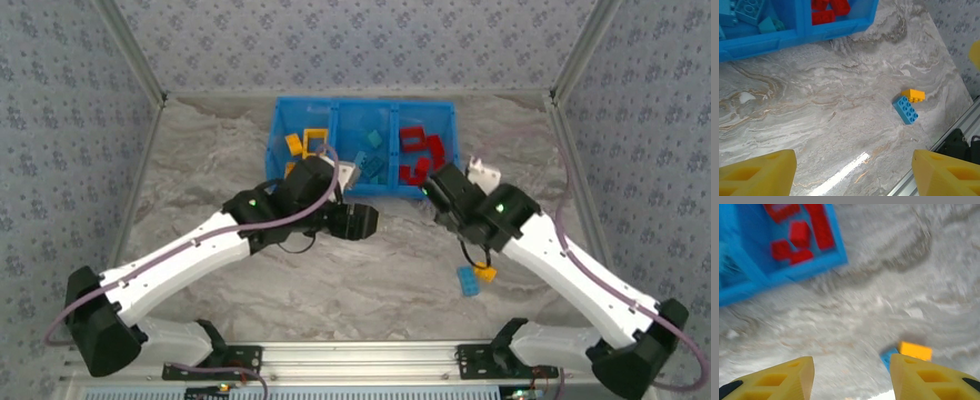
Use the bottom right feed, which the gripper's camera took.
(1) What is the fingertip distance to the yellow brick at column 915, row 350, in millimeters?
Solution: around 200 millimeters
